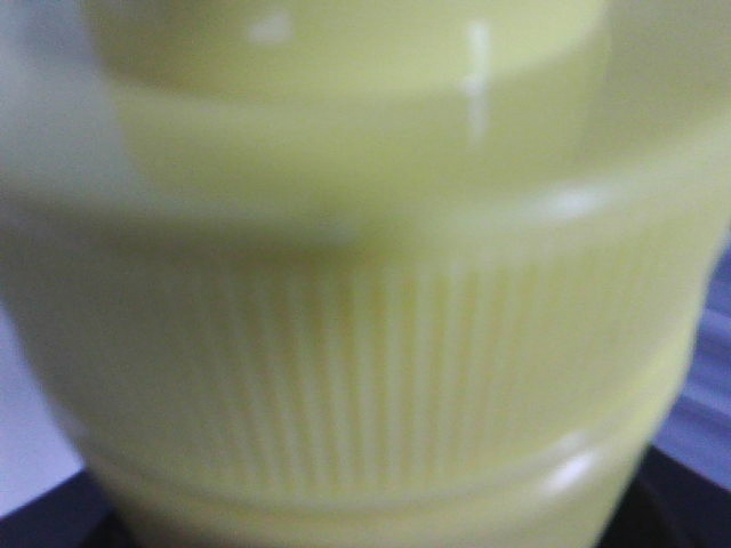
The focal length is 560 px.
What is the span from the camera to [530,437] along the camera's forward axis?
88mm

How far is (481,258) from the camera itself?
0.319 ft

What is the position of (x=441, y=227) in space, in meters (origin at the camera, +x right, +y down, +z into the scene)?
(0.022, -0.009, 0.158)

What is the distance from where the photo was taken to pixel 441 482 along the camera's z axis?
0.089 meters

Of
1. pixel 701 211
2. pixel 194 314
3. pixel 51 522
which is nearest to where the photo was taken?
pixel 51 522

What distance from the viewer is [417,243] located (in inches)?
3.71

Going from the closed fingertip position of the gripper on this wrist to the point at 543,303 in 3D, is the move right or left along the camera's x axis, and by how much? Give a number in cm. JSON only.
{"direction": "right", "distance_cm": 3.1}

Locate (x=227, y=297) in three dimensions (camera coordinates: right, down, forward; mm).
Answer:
(-19, 5, 81)

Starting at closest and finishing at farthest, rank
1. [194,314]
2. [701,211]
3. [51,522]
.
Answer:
[51,522], [194,314], [701,211]

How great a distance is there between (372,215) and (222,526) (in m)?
0.056

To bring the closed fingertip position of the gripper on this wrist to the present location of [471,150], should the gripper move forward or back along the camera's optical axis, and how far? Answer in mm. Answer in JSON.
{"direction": "forward", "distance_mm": 146}

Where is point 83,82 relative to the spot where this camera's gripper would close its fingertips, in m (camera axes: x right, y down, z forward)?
(-0.094, -0.090, 0.069)

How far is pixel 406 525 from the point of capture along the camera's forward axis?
76 mm

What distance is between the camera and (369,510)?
0.248 ft

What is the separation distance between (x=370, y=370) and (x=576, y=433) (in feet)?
0.104

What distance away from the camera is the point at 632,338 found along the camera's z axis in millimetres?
198

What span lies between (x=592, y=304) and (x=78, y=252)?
0.113 meters

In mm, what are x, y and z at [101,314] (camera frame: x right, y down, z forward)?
(-39, 8, 85)

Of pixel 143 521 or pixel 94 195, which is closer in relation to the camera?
pixel 143 521

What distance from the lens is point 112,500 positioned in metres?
0.063

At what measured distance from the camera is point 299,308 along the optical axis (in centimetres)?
8.1

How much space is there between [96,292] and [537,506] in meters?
0.069

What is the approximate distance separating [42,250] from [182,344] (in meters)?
0.035

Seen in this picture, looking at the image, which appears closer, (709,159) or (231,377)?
(231,377)

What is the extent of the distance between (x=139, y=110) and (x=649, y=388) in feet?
0.660

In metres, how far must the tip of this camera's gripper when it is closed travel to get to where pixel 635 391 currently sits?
0.077
